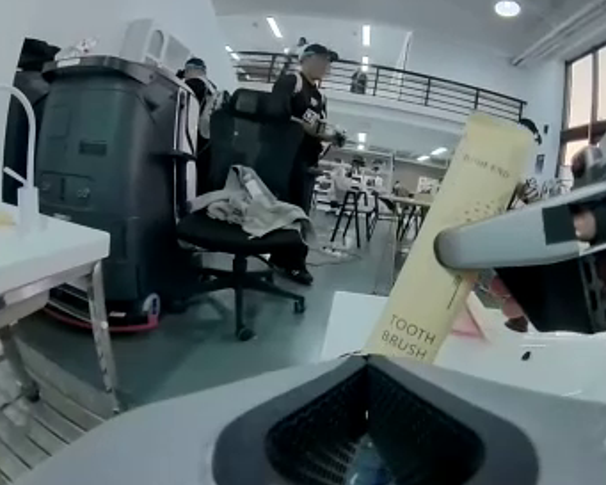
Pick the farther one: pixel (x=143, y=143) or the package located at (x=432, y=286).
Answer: Pixel (x=143, y=143), by depth.
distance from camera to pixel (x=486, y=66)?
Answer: It's roughly 4.54 metres from the lens.
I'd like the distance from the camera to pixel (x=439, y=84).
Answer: Looks like 5.00 metres.
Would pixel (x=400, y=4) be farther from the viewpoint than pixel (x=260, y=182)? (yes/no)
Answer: yes
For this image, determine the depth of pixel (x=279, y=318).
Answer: 1.32 metres.
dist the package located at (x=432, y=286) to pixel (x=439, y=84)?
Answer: About 6.76 metres, straight-line.
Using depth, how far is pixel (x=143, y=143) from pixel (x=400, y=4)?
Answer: About 6.26 metres apart.
